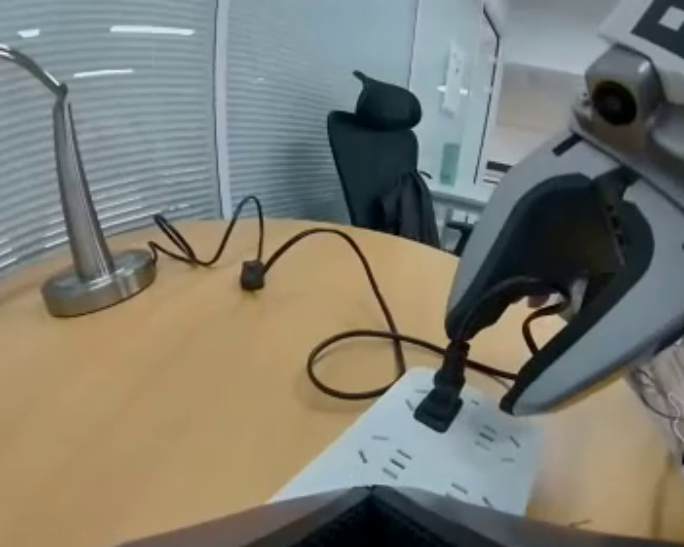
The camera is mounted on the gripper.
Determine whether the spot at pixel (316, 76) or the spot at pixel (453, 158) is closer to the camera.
The spot at pixel (316, 76)
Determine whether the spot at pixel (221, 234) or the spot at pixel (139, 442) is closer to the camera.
The spot at pixel (139, 442)
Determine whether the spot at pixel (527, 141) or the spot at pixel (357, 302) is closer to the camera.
The spot at pixel (357, 302)
